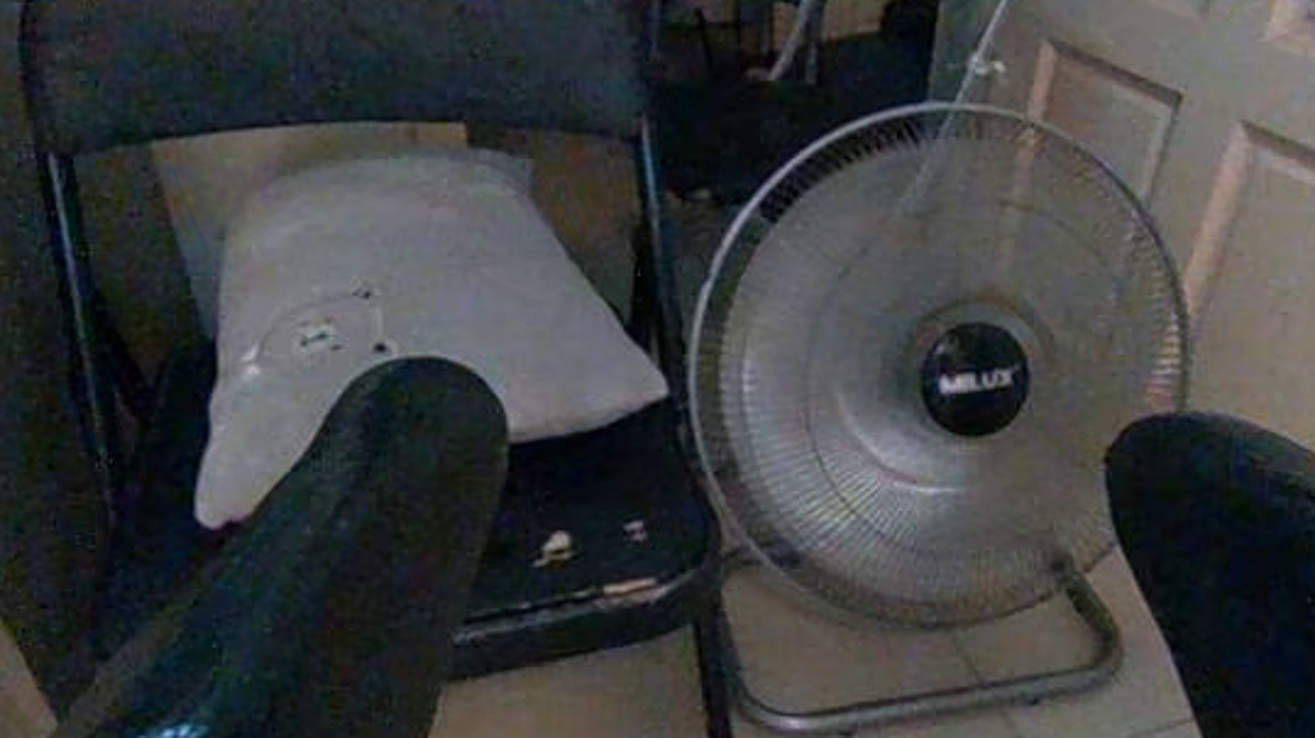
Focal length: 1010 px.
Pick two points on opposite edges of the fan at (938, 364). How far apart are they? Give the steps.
True size ≈ 54.0 cm
Edges: (896, 111), (995, 699)
Size in the image = √((995 - 896)² + (699 - 111)²) = 596 px
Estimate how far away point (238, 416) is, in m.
0.582
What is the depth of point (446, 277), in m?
0.660
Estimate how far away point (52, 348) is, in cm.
68.2
